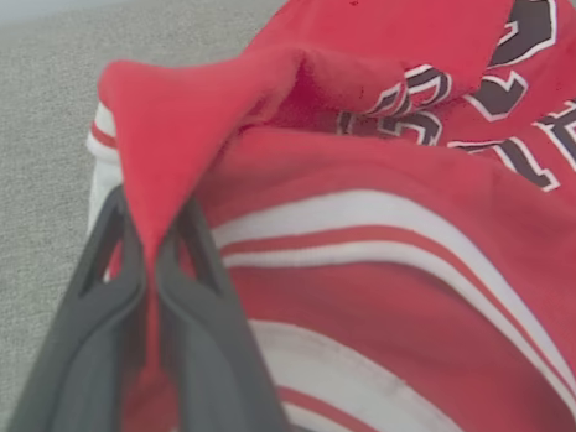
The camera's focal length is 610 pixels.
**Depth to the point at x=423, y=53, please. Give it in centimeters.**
26.4

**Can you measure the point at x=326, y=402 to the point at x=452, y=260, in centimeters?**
4.9

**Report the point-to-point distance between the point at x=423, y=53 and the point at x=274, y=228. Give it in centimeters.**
16.0

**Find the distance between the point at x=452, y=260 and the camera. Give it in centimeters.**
15.5

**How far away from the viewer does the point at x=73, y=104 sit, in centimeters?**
30.8

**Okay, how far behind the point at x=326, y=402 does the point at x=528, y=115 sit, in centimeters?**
11.4

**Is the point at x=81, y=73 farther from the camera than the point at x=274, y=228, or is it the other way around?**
point at x=81, y=73

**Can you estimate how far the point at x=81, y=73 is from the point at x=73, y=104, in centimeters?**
2.9

